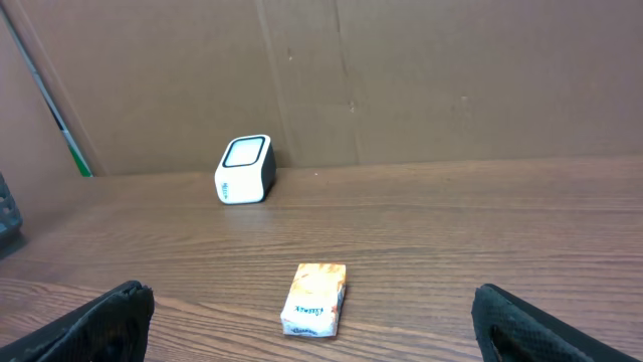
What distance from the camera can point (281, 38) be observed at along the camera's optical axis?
1.952 feet

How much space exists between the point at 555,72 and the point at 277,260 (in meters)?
0.49

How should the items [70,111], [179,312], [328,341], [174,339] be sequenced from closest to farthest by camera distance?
1. [328,341]
2. [174,339]
3. [179,312]
4. [70,111]

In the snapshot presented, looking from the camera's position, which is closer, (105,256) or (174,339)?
(174,339)

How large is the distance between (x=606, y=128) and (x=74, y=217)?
98.7cm

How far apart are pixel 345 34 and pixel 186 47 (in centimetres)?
33.7

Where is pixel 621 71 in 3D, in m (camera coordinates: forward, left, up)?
(0.464, -0.434, 0.155)

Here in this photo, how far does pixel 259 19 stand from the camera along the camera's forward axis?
59.3cm

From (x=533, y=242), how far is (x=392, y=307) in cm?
18.5

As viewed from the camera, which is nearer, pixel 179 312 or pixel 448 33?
pixel 179 312

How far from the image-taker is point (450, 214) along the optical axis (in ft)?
1.46

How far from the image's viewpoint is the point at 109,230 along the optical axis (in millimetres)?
589

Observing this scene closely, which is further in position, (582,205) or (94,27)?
(94,27)

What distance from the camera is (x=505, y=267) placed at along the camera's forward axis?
340 mm

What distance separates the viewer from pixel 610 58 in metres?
0.46

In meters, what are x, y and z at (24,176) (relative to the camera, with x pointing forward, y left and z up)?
(0.888, 0.809, 0.009)

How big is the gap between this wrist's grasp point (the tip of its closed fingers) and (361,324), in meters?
0.24

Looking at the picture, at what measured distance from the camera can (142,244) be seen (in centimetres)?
52.1

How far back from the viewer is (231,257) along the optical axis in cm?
44.5

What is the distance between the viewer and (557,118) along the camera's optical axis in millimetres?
514

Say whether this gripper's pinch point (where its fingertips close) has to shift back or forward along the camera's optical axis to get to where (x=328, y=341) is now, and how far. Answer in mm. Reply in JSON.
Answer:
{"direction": "forward", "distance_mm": 205}

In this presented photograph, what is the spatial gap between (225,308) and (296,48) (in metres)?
0.45

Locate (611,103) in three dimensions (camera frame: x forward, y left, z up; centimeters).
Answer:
(48.3, -43.8, 11.5)

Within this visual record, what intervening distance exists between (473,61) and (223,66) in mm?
464

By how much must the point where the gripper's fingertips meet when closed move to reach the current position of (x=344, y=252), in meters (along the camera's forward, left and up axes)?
(0.318, -0.032, -0.058)

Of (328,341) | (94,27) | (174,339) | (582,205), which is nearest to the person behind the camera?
(328,341)

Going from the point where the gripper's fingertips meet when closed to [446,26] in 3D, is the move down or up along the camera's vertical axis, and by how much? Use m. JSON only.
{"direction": "up", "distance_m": 0.274}
